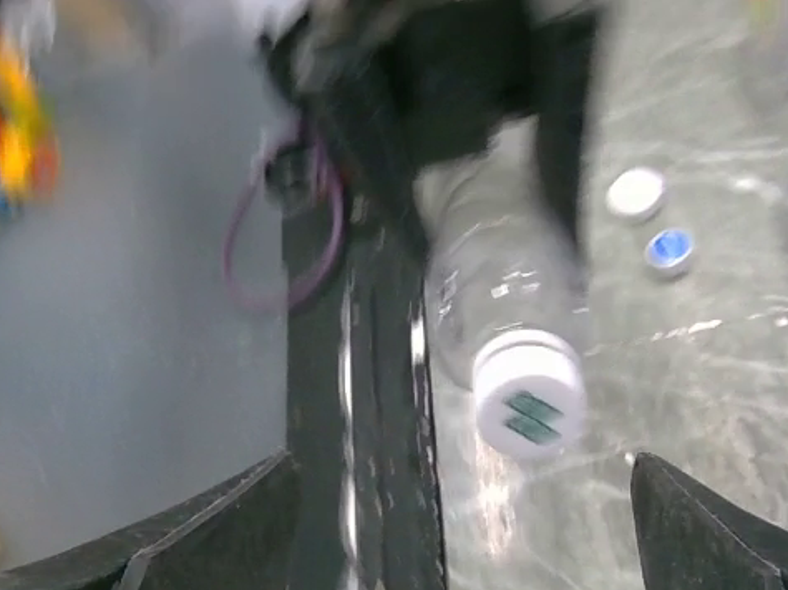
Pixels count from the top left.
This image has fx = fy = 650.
If the photo is rotated 90 degrees clockwise, which ends up farther left: the bottle seen at (506,294) or the white cap seen at (530,393)?
Answer:
The white cap.
Would lifting the white cap seen at (530,393) straight up in the picture leave it on the right side of the image?
Answer:
Yes.
